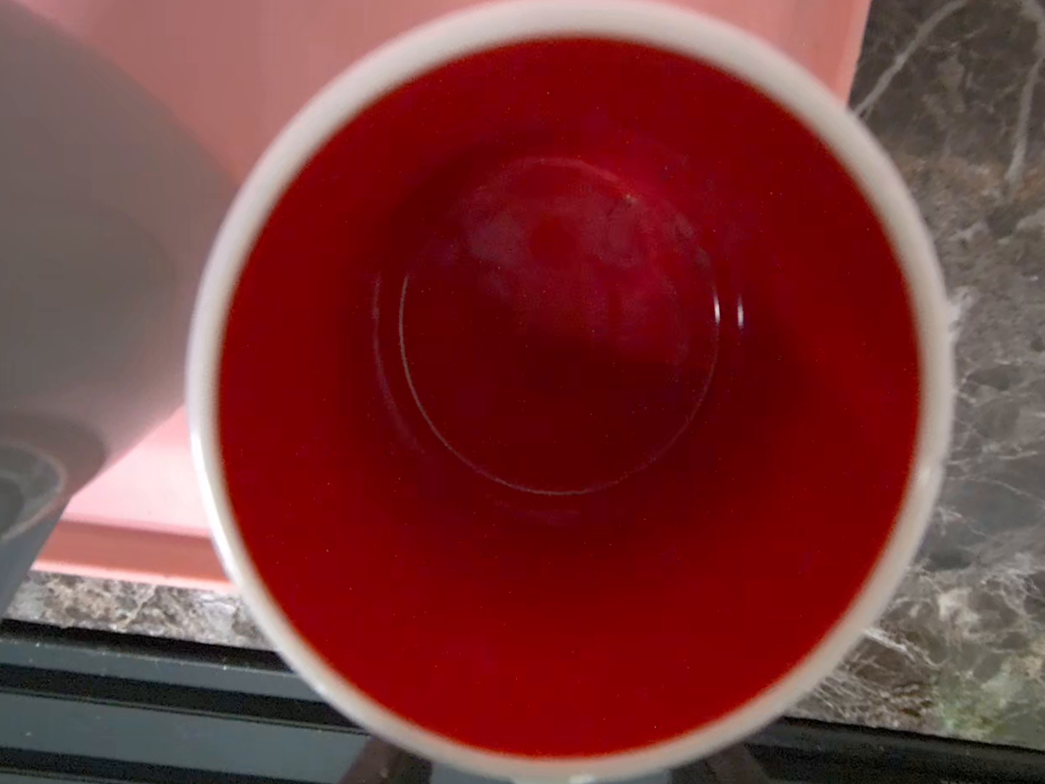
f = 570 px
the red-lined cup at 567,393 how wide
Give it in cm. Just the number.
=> 8.0
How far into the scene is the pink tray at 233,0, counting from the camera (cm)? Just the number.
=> 12.2
